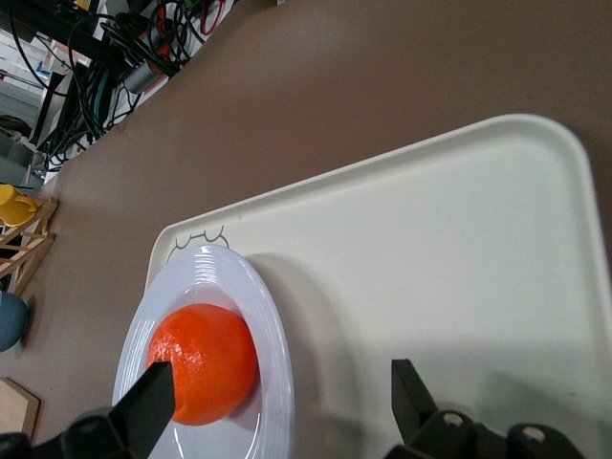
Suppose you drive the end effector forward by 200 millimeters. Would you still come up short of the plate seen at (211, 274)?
no
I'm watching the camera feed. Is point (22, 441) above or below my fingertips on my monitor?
below
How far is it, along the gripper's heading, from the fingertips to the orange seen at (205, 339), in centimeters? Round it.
roughly 6 centimeters
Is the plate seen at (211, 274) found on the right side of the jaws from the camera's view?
no
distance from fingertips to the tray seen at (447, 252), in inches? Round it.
roughly 4 inches
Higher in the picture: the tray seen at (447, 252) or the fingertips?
the tray seen at (447, 252)
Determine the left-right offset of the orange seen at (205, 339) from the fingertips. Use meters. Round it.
left: 0.05 meters
